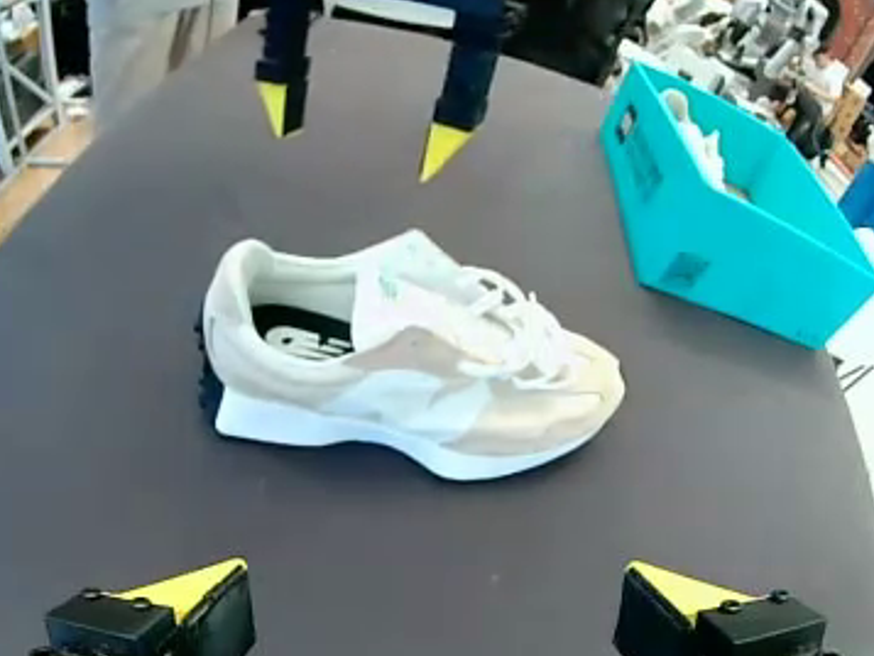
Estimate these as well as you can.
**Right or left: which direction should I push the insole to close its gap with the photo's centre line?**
right

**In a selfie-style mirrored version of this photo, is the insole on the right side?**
yes

